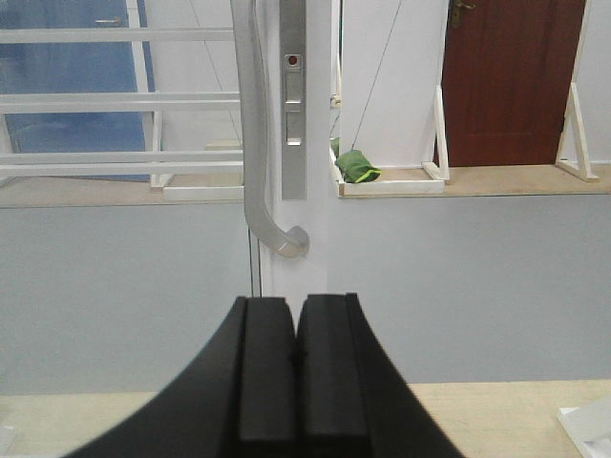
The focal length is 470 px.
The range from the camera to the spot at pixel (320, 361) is 8.7 cm.
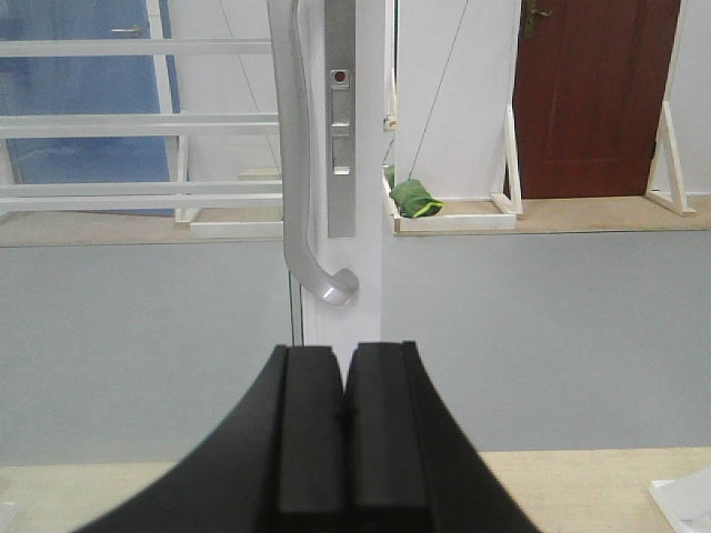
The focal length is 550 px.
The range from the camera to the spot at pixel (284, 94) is 41.3 cm.
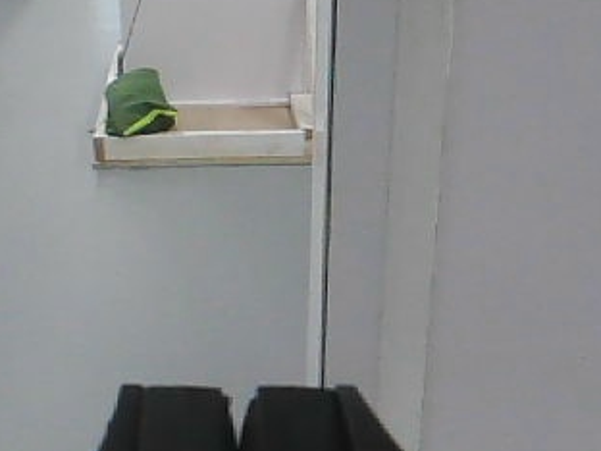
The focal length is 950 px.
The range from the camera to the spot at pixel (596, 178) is 50.7 cm.
